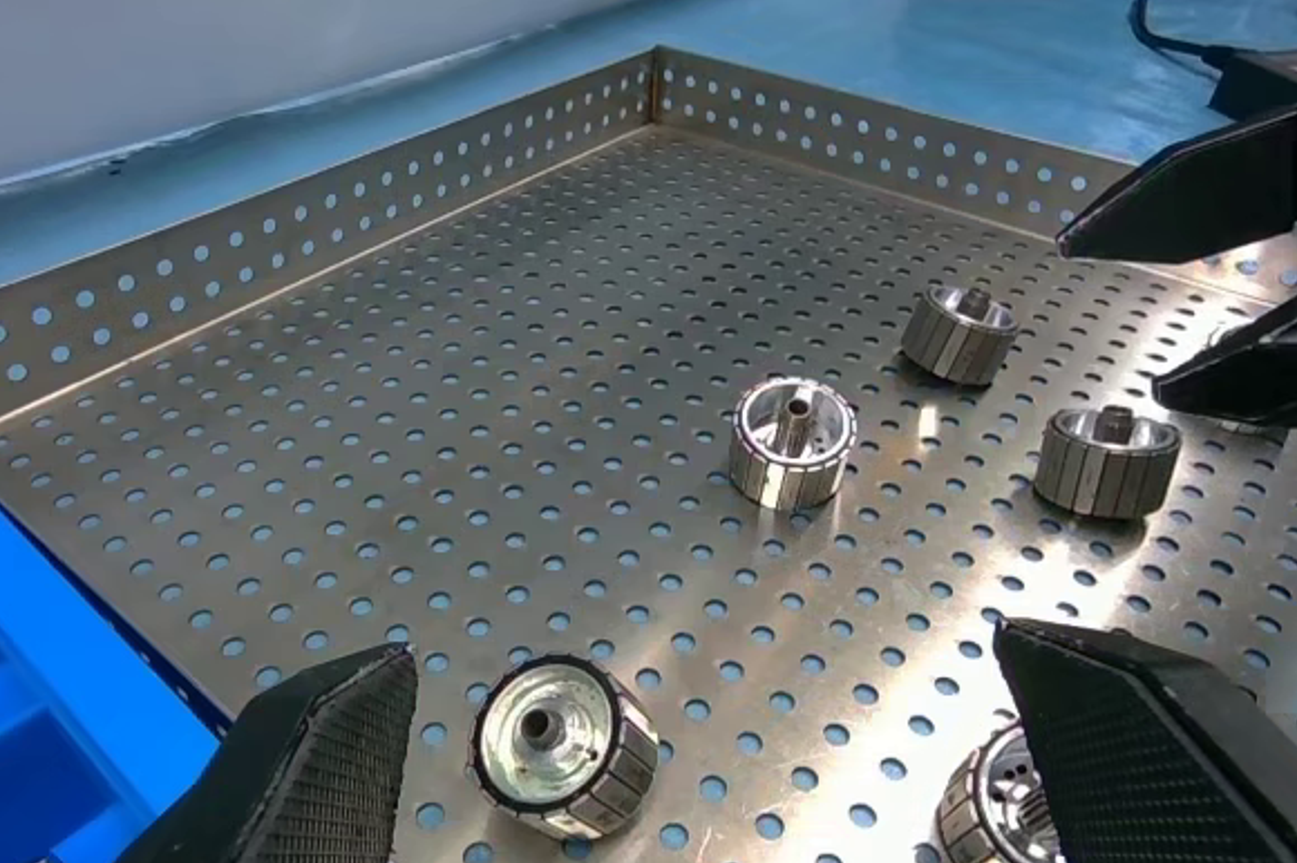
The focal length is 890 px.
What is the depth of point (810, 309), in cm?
35.5
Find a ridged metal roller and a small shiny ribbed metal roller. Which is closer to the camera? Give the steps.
Ridged metal roller: at (996, 826), depth ~ 18.2 cm
Small shiny ribbed metal roller: at (1105, 461), depth ~ 25.6 cm
Compare the depths: 18.2 < 25.6
Closer to the camera: ridged metal roller
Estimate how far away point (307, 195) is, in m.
0.36
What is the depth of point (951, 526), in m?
0.27
